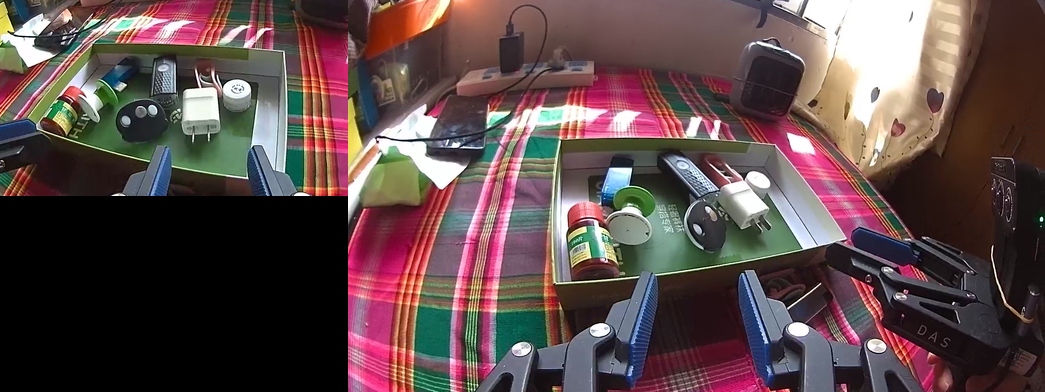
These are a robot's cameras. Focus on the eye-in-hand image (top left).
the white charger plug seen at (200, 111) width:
1.3 in
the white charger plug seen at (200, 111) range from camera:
8.3 in
